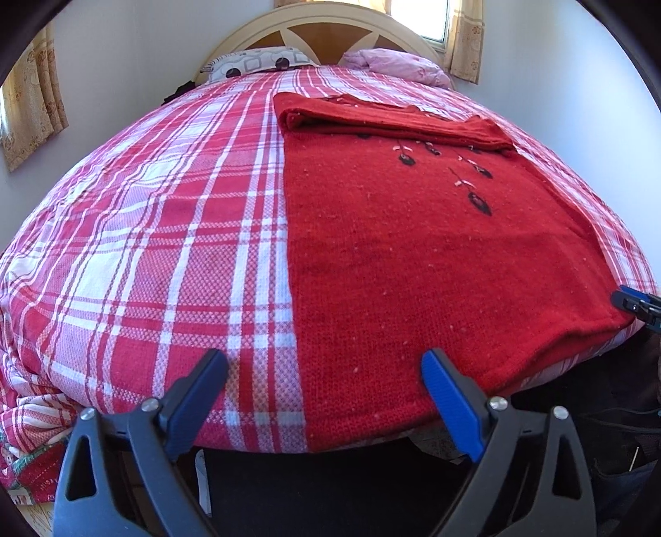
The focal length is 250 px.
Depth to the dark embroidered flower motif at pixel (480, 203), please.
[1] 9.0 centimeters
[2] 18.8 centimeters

2

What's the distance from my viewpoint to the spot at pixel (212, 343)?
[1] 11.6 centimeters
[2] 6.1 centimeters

1

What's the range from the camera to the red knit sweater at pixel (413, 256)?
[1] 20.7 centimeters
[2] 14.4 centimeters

2

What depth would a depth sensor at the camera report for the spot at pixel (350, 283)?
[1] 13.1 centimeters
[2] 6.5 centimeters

1

